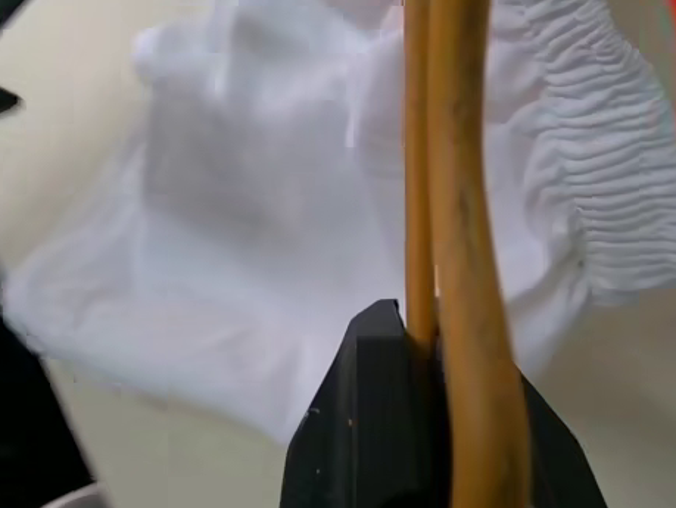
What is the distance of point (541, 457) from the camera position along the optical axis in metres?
0.062

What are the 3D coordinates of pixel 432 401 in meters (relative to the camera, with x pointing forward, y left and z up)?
(0.066, -0.011, -0.017)

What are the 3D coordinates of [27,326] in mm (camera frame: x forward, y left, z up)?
(303, 162, -38)

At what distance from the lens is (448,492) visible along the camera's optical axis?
0.061 m

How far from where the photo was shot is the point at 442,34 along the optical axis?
6.1cm

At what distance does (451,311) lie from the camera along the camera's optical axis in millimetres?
60

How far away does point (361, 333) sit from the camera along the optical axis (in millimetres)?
75

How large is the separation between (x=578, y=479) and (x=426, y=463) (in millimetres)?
17

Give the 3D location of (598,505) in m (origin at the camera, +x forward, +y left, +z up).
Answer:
(0.059, -0.027, -0.026)

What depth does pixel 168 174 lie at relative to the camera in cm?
26.3

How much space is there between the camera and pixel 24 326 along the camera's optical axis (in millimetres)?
304

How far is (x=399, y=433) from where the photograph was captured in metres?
0.061

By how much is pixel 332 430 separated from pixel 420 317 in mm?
18

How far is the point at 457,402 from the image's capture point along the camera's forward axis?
60 millimetres
